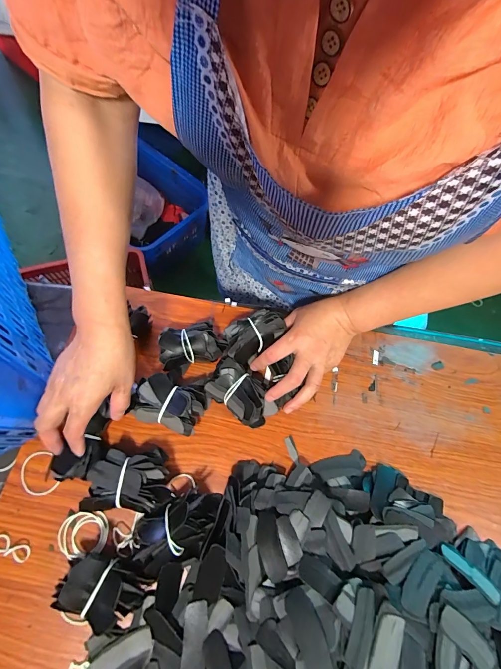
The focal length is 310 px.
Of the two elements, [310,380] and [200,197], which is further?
[200,197]

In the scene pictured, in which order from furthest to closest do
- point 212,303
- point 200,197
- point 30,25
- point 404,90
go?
point 200,197, point 212,303, point 30,25, point 404,90

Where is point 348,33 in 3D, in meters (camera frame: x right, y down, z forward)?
(0.049, -0.149, 0.153)

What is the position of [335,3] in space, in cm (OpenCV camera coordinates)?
(4.0, -15.5, 14.5)

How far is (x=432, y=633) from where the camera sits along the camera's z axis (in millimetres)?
327

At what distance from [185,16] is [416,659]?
0.568m

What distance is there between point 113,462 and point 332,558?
0.926 ft

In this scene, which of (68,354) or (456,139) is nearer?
(456,139)

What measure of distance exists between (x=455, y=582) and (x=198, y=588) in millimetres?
297

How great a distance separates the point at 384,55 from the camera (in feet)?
0.496

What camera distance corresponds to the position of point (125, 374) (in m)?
0.338

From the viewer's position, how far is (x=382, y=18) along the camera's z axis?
0.142m

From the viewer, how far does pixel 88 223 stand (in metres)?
0.306

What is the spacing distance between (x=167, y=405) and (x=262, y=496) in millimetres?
166

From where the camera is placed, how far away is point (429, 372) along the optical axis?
0.489 meters

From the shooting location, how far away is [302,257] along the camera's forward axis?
383 mm

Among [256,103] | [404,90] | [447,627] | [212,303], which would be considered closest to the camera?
[404,90]

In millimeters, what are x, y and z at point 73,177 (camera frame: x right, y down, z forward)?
(-170, -151, 297)

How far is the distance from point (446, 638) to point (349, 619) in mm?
107

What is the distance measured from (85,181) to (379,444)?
482 millimetres

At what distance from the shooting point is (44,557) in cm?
37.5

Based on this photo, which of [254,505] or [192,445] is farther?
[192,445]

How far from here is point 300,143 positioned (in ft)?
0.666
